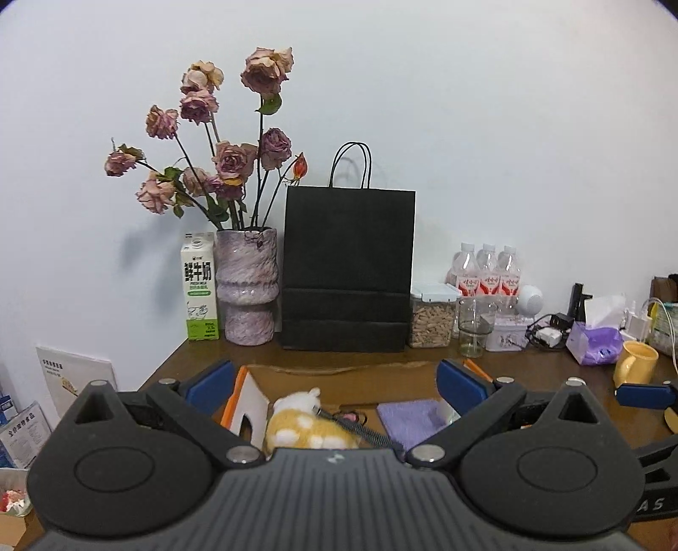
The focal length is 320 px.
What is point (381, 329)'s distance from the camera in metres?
0.634

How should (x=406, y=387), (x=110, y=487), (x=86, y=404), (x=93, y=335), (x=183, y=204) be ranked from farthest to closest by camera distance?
(x=93, y=335) > (x=183, y=204) > (x=406, y=387) > (x=86, y=404) > (x=110, y=487)

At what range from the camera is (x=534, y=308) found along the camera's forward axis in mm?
685

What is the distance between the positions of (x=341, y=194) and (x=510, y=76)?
1.943 feet

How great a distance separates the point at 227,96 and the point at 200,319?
52.8 cm

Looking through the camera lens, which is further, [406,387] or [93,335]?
[93,335]

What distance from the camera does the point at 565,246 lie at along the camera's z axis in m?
0.718

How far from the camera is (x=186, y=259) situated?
0.610 metres

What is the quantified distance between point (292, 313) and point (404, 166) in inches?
16.12

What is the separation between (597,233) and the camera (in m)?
0.709

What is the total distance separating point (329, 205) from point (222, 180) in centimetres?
21.1

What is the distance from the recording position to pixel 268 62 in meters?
0.345

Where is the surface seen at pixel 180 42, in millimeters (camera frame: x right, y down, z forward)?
(-417, -646, 583)

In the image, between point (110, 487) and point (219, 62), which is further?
point (219, 62)

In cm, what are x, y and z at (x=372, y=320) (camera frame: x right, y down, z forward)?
(7.2, 7.3, 63.2)

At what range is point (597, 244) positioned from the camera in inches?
28.21

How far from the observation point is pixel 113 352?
0.767 m

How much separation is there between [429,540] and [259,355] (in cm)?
60.2

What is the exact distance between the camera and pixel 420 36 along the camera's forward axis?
0.594 meters

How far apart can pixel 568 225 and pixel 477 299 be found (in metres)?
0.392

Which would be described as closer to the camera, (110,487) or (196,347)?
(110,487)

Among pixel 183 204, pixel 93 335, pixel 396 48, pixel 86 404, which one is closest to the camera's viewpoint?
pixel 86 404

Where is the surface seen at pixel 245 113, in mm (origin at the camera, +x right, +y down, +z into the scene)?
(-211, -398, 642)
